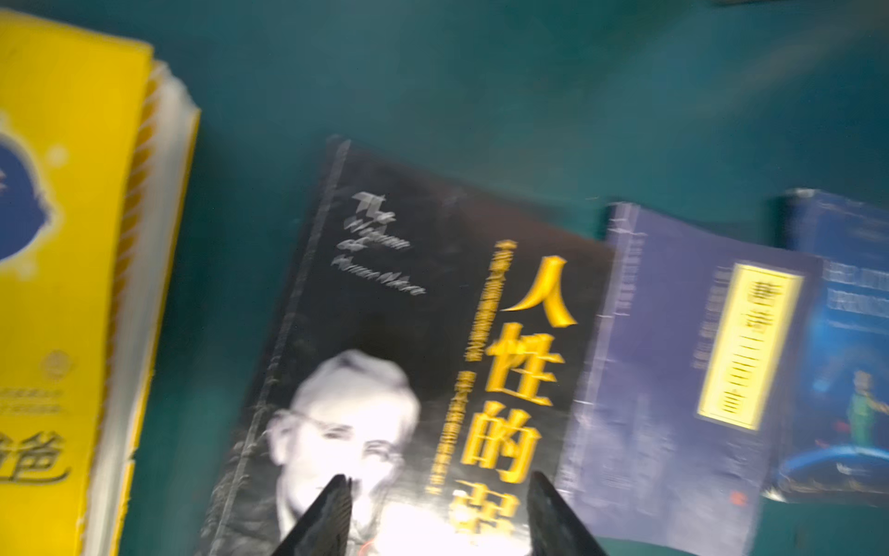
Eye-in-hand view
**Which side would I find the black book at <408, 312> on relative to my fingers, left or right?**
left

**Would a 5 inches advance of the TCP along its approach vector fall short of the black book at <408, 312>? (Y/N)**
N

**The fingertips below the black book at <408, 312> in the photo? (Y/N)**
Y

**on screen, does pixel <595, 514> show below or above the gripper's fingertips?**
below

